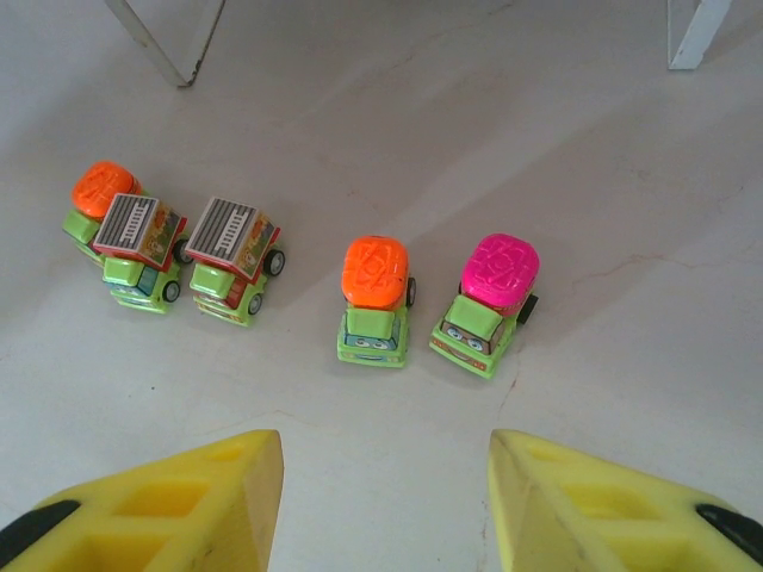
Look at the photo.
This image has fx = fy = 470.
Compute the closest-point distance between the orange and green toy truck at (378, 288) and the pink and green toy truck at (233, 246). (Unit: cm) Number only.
4.4
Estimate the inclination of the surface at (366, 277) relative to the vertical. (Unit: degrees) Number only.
88
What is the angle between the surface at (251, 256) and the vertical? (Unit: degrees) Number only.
0
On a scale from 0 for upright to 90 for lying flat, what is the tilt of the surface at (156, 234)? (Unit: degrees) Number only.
2
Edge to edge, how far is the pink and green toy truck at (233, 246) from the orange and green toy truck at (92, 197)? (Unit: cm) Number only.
5.3
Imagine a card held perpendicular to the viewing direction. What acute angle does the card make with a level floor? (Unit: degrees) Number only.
24
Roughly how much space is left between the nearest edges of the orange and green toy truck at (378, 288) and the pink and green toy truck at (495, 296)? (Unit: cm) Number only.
0.9
